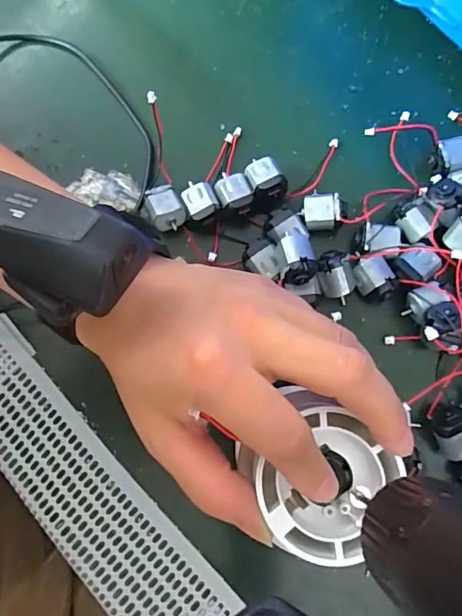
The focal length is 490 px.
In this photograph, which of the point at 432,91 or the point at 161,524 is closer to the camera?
the point at 161,524

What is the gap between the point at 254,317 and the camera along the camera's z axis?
0.174 meters

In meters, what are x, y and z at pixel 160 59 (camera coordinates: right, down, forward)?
(-0.046, -0.159, 0.302)

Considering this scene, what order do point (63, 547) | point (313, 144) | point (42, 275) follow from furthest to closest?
point (313, 144), point (63, 547), point (42, 275)

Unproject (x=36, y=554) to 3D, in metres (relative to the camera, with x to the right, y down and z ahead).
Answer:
(-0.131, 0.165, 0.337)

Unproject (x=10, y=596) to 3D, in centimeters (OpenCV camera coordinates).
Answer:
(-13.8, 17.8, 31.1)

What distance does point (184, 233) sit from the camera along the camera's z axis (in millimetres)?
286

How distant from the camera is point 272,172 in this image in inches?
10.60

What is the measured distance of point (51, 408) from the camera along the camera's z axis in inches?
10.65

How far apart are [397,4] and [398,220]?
5.30 inches

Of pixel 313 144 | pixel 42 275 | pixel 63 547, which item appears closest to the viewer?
pixel 42 275

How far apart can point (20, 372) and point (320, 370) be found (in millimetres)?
184

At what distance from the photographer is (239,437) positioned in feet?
0.547

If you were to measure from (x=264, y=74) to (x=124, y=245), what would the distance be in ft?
0.633

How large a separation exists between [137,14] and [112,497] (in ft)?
0.976

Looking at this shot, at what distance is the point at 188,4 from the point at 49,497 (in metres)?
0.306

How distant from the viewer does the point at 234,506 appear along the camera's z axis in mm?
181

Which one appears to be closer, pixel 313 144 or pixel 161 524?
pixel 161 524

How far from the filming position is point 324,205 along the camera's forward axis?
26.9cm

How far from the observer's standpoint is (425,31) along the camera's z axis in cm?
28.8

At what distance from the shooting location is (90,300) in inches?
6.52

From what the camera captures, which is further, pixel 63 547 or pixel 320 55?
pixel 320 55

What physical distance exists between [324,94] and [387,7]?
0.064 m
